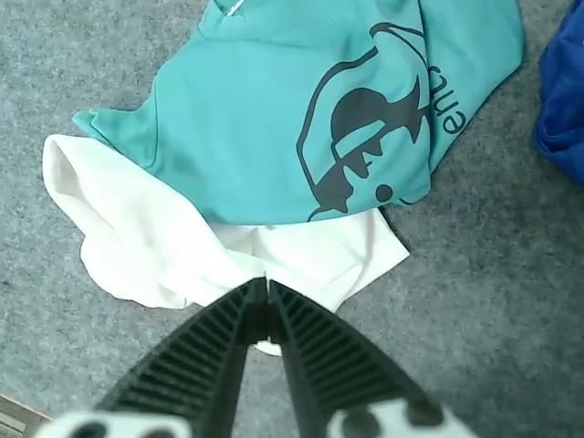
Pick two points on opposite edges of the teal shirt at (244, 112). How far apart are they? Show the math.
Physical span ≈ 22.9 cm
Opposite edges: (85, 112), (474, 112)
Apparent span = 474 - 85 = 389 px
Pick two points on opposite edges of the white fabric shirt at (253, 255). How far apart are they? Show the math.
Physical span ≈ 17.5 cm
Opposite edges: (59, 207), (367, 284)
Apparent span = √((367 - 59)² + (284 - 207)²) = 317 px
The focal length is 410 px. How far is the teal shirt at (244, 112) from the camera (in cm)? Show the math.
Distance from the camera = focal length × physical span / apparent span = 410 × 22.9 / 389 = 24.1 cm
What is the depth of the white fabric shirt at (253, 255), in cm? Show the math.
Distance from the camera = focal length × physical span / apparent span = 410 × 17.5 / 317 = 22.6 cm
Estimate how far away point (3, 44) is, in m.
0.308
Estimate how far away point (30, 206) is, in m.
0.300
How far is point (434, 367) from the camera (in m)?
0.248
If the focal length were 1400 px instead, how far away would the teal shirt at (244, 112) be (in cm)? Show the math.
Distance from the camera = focal length × physical span / apparent span = 1400 × 22.9 / 389 = 82.4 cm
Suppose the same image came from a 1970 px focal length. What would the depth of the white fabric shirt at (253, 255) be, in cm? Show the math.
Distance from the camera = focal length × physical span / apparent span = 1970 × 17.5 / 317 = 108.8 cm
